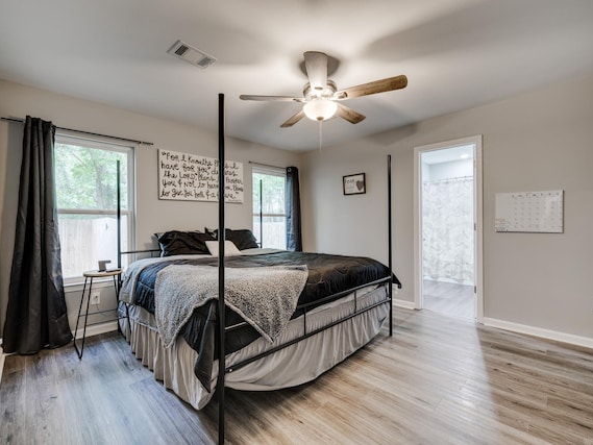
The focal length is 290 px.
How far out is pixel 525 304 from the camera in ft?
9.99

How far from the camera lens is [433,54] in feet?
7.38

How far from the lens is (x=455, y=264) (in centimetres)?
535

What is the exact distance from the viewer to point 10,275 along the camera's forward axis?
2.31 metres

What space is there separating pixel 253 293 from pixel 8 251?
239cm

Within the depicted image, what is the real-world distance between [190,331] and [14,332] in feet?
6.54

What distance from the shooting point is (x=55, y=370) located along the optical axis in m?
2.11

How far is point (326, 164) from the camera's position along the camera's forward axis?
4848 millimetres

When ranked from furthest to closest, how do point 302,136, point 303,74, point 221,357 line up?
point 302,136
point 303,74
point 221,357

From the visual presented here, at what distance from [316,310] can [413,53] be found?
2.06 metres

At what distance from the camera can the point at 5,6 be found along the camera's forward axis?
1.61m

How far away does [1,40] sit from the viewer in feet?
6.18

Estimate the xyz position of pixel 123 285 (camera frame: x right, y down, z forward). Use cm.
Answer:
(-159, 57, 255)

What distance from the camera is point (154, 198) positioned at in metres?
3.31

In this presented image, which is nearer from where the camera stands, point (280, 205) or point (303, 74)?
point (303, 74)

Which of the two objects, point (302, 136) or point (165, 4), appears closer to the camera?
point (165, 4)

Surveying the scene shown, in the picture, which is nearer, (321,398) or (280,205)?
(321,398)

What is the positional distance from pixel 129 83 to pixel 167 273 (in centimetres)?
180

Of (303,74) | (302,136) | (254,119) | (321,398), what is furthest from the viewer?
(302,136)

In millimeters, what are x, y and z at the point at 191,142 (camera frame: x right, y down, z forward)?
(-1374, -1041, 3661)

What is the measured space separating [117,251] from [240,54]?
2356 mm

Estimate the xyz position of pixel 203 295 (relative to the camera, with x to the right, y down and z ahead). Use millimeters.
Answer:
(-512, 400, 1550)

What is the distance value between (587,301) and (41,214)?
16.3 feet
